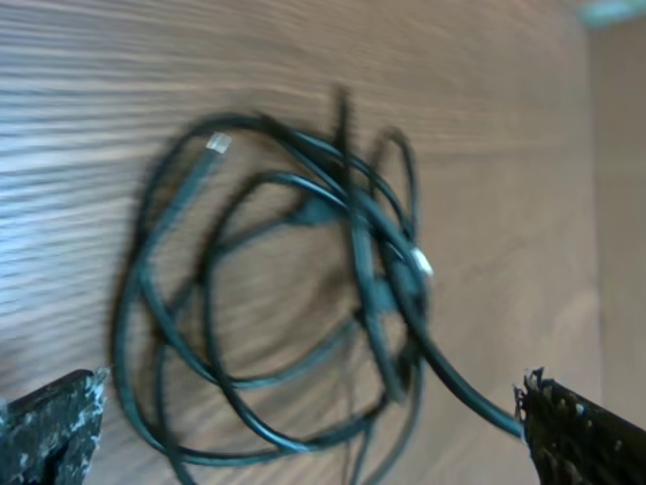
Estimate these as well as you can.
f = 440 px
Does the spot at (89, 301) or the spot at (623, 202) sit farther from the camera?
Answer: the spot at (623, 202)
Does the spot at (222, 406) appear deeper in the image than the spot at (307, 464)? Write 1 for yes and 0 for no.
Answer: 0
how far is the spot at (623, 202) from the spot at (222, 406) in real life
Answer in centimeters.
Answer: about 69.6 cm
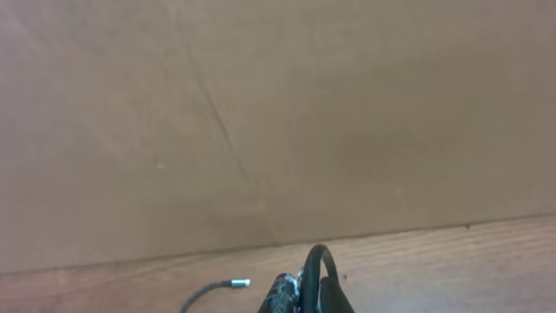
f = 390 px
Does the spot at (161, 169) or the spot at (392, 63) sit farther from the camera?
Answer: the spot at (161, 169)
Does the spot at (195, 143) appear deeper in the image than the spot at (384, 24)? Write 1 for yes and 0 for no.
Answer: 1
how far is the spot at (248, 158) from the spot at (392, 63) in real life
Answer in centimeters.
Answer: about 21.0 cm
